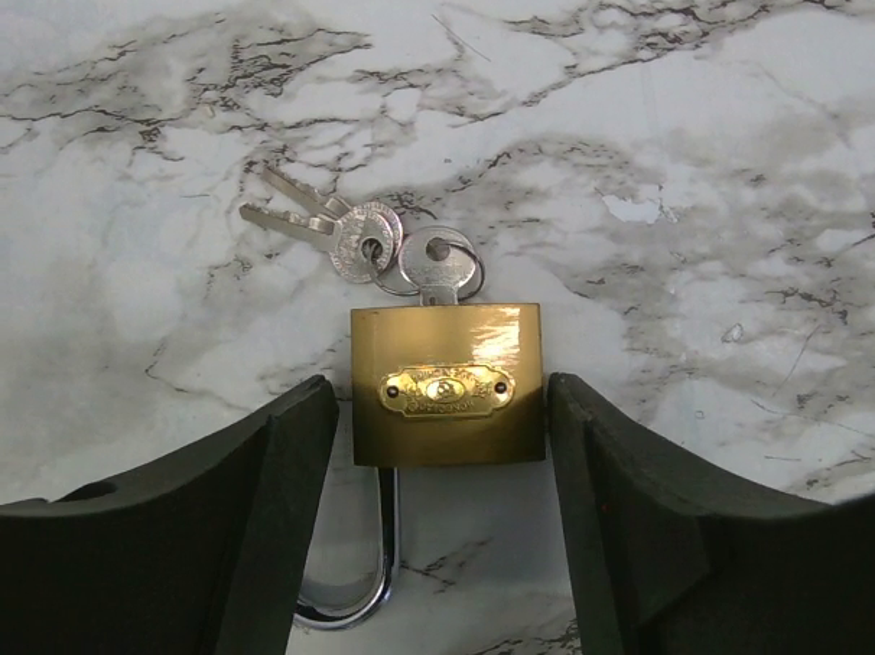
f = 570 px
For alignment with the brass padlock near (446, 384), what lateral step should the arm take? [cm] The left/right gap between the gripper fingers and the brass padlock near (446, 384) measures 0.2cm to the right.
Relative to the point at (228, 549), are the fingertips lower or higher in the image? In the image, the fingertips appear higher than the point at (228, 549).
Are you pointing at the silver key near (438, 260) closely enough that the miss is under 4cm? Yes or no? yes
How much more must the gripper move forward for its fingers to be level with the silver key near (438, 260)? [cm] To be level with the silver key near (438, 260), the gripper must still advance 2.8cm.
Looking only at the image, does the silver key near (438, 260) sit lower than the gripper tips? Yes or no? No.
